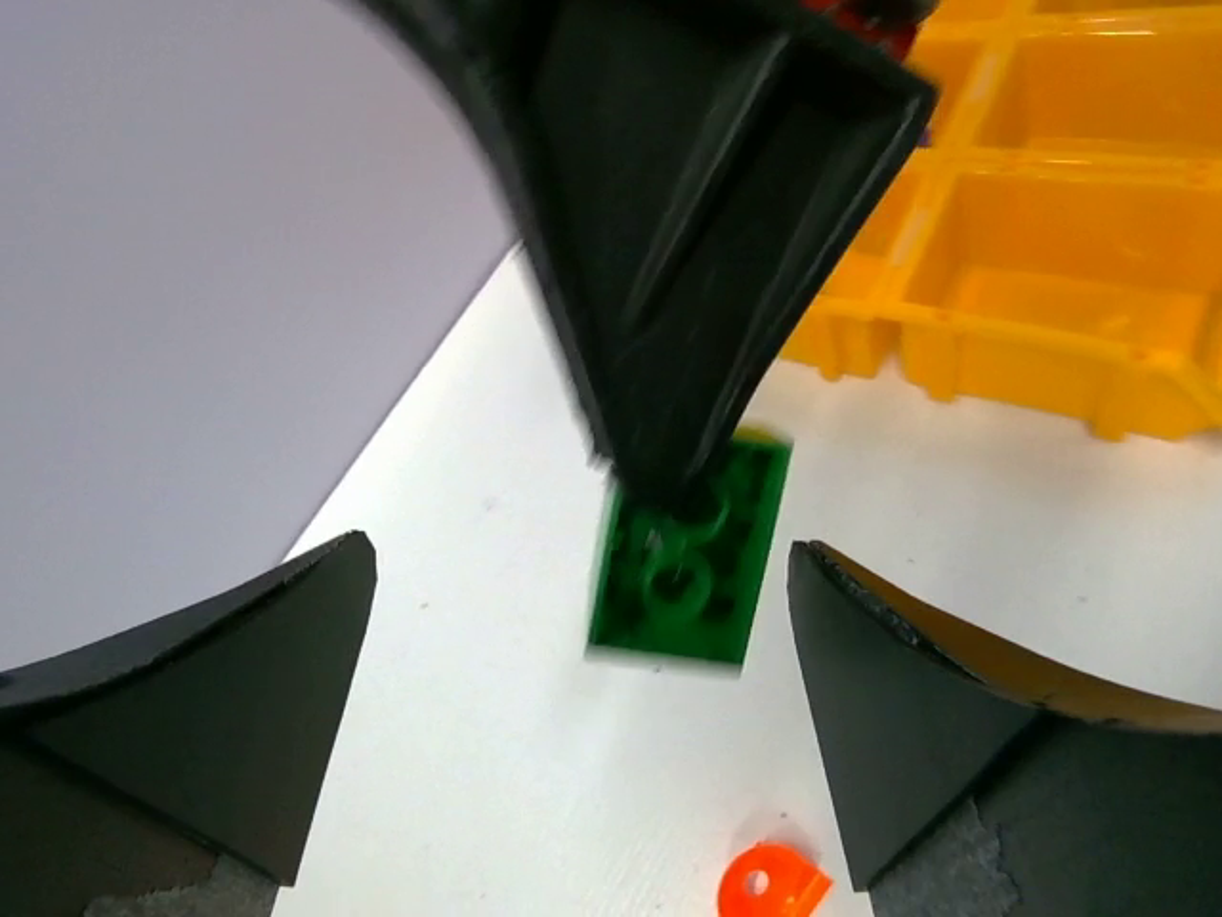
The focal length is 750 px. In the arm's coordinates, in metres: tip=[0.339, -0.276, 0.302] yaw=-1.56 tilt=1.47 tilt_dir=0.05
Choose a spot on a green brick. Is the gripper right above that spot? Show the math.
Green brick: at (686, 554)
Going straight down, the gripper lands at: (808, 792)
Error right in the image ≈ 0.021 m, after correcting for the viewing angle (in raw pixels, the point is left of the landing spot)
Error up in the image ≈ -0.002 m
Image right, in the arm's axes = (cos(yaw), sin(yaw)) = (cos(-1.56), sin(-1.56)) = (0.011, -1.000)
Image up, in the arm's axes = (-sin(yaw), cos(yaw)) = (1.000, 0.011)
Move = error right × image right + error up × image up = 0.021 × (0.011, -1.000) + (-0.002) × (1.000, 0.011) = (-0.002, -0.021) m
Goal = tip + move = (0.339, -0.276) + (-0.002, -0.021) = (0.337, -0.297) m
Distance to move = √((-0.002)² + (-0.021)²) = 0.021 m
Lined up (within 0.02 m)? 0.021 ≥ 0.02, so no
